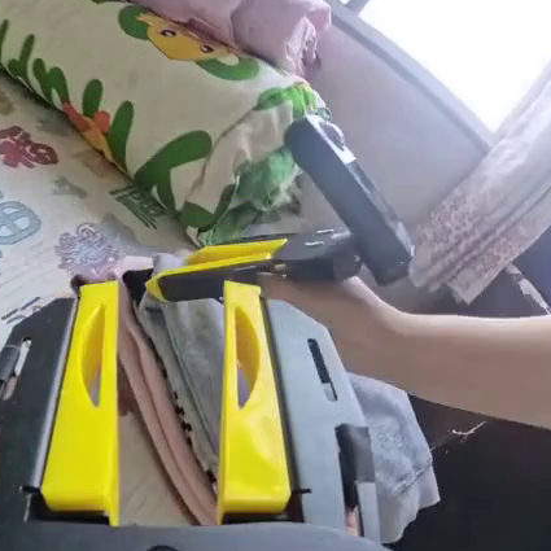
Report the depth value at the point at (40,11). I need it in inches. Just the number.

24.6

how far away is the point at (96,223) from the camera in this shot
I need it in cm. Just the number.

59.3

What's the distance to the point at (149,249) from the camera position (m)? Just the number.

0.646

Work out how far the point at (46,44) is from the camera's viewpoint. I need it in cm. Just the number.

62.8

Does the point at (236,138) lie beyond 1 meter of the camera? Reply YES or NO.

NO

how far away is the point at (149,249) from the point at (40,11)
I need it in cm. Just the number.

68.9

